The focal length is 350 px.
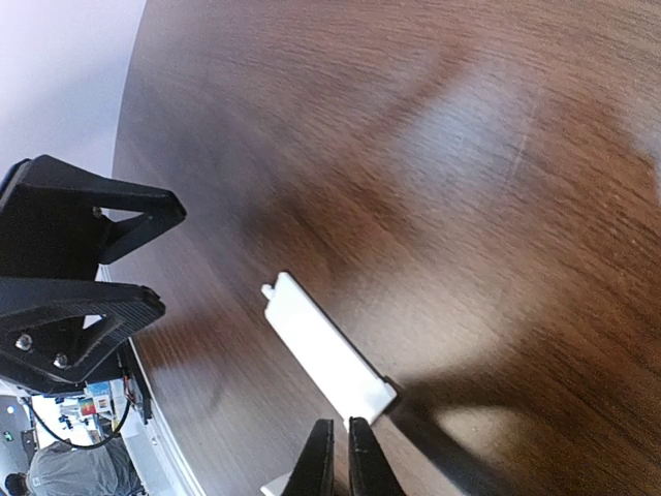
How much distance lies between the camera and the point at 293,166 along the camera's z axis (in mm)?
123

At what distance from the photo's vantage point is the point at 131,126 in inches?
12.64

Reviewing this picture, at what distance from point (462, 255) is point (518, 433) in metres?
0.047

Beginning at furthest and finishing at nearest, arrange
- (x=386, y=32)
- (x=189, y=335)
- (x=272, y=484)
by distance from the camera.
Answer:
(x=189, y=335), (x=272, y=484), (x=386, y=32)

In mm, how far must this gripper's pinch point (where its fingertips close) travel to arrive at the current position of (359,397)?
15

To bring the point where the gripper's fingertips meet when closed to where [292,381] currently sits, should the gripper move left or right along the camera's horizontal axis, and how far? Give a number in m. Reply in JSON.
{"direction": "left", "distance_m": 0.019}

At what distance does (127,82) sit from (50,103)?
125 mm

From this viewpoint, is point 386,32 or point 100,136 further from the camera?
point 100,136

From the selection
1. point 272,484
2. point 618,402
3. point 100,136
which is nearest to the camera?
point 618,402

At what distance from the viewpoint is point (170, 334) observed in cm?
24.4

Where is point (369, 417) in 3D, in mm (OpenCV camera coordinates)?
(11, 54, 102)

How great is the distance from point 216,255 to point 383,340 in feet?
0.353

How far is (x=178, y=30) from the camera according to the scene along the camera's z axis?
0.219m

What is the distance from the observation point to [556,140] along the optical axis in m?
0.062

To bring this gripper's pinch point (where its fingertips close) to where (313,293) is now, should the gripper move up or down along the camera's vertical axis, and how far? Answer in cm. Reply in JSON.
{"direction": "up", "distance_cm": 3.8}

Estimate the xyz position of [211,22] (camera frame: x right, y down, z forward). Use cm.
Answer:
(-7.6, -13.7, 17.6)

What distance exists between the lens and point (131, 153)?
317mm

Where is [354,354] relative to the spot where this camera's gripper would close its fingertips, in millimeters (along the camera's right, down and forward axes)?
(4, -20, 14)

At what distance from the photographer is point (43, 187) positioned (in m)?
0.106

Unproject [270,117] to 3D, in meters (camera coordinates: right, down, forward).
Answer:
(-0.026, -0.051, 0.132)

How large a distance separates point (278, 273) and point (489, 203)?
0.085 metres

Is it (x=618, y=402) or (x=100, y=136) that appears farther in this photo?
(x=100, y=136)

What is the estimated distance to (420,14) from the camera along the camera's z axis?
0.267 feet

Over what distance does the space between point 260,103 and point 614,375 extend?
15.0 centimetres

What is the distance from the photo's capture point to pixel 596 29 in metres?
0.050
